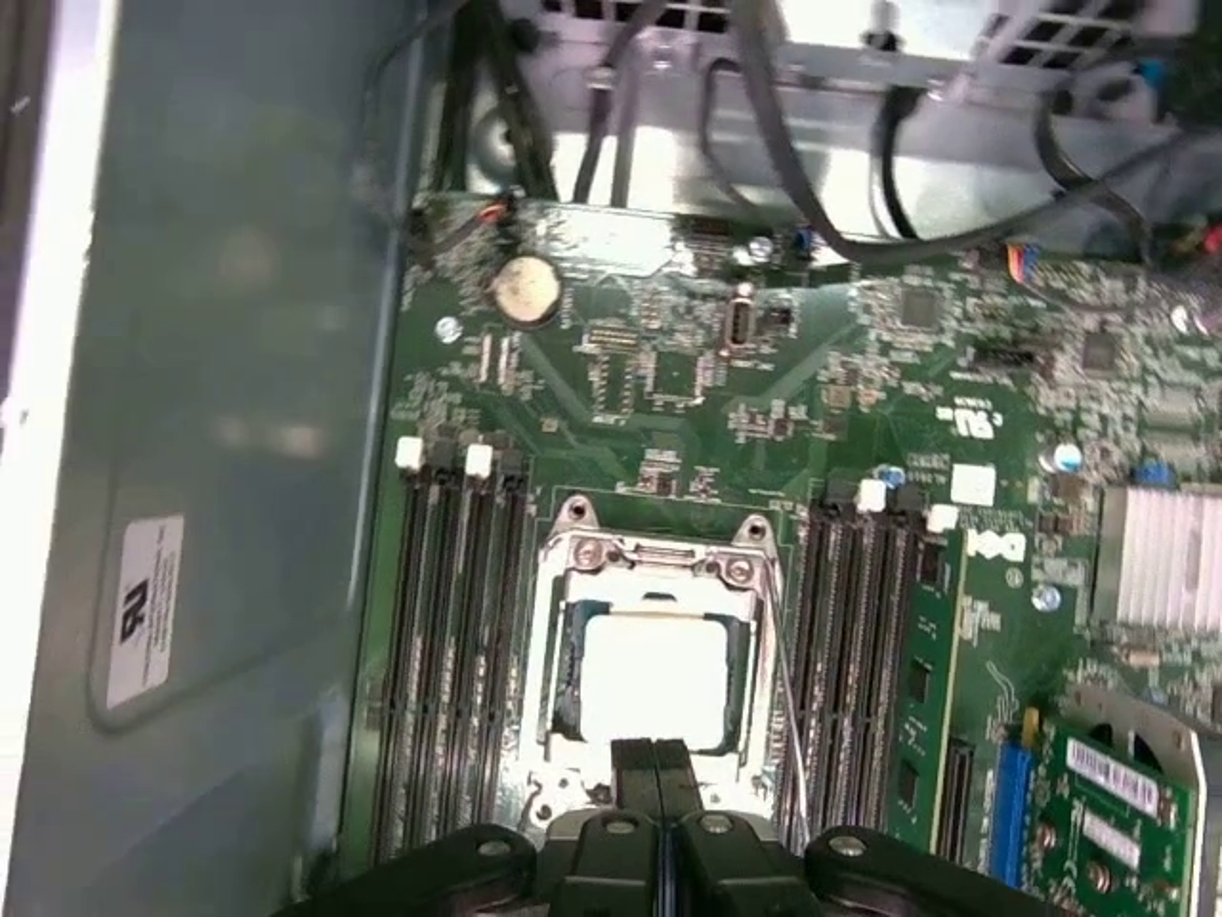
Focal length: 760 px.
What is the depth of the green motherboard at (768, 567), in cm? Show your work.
Real span ≈ 22.5 cm
Endpoints: (374, 530), (1091, 599)
Apparent span = √((1091 − 374)² + (599 − 530)²) = 720 px
Depth = focal length × real span ÷ apparent span = 760 × 22.5 ÷ 720 = 23.8 cm
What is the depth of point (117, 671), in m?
0.121
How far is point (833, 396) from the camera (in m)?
0.234
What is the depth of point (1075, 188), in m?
0.221
